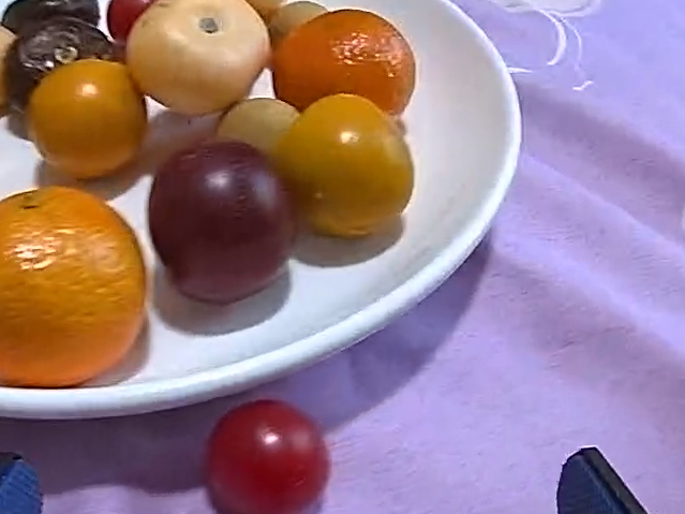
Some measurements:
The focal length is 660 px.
If you stood where the camera is, facing the same way, which way, right or left, would you turn your head to look straight at the dark brown fruit at column 223, row 231?
[1] left
[2] right
1
Suppose the picture is rotated 270 degrees clockwise. Is the dark brown fruit at column 223, row 231 then in the bottom or top half?
[1] top
[2] bottom
2
